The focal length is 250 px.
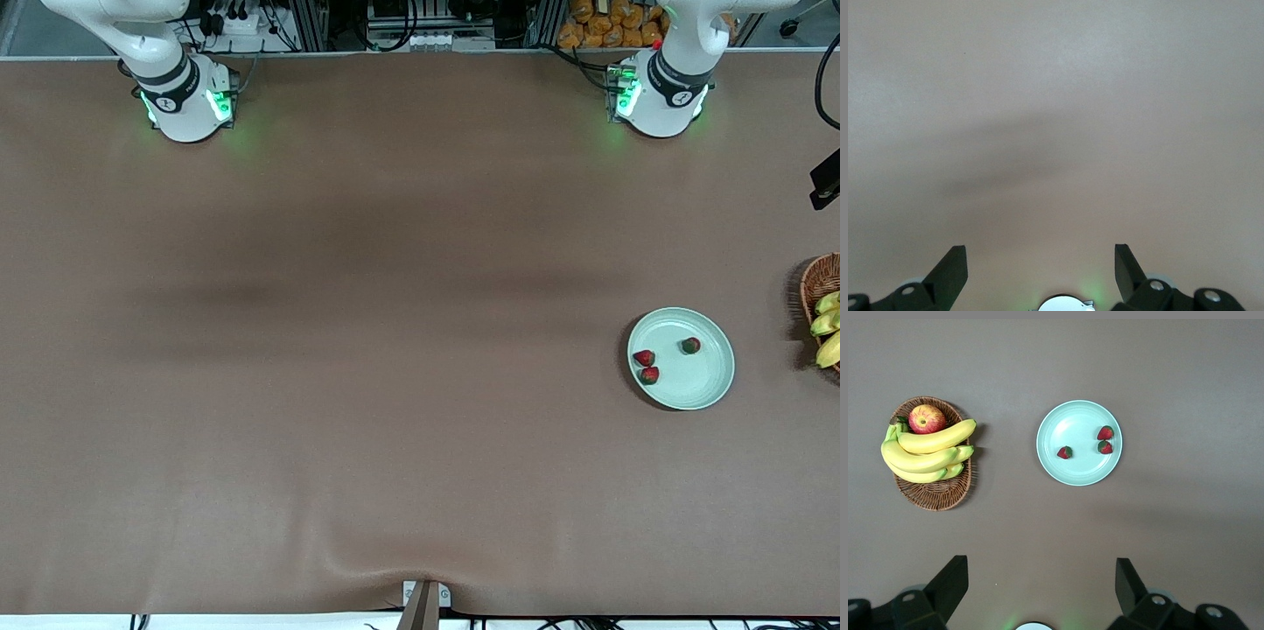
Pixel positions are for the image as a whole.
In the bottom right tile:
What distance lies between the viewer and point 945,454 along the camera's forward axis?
546 millimetres

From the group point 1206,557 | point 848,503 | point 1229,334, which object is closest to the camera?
point 1229,334

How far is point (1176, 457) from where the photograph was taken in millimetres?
598

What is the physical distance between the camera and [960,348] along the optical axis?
589 mm

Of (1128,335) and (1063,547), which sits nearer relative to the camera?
(1128,335)

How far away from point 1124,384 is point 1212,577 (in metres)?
0.539

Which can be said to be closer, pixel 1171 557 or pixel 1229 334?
pixel 1229 334

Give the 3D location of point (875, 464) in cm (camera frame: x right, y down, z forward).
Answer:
(-47.9, -3.5, 65.5)

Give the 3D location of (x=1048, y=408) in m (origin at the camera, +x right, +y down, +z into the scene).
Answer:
(-0.024, -0.164, 0.600)

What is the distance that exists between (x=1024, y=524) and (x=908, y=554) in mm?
342

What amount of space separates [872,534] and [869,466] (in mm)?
190

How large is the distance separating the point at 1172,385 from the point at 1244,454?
0.236m

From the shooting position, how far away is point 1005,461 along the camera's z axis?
630mm

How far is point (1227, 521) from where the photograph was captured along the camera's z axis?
616 mm

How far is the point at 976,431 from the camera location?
2.040 ft

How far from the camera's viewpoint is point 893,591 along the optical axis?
0.721m

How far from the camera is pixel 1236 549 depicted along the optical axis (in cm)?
62.7

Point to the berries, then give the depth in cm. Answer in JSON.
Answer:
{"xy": [1065, 452], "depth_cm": 58.0}

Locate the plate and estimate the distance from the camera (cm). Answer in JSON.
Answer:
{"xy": [1075, 422], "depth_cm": 59.5}
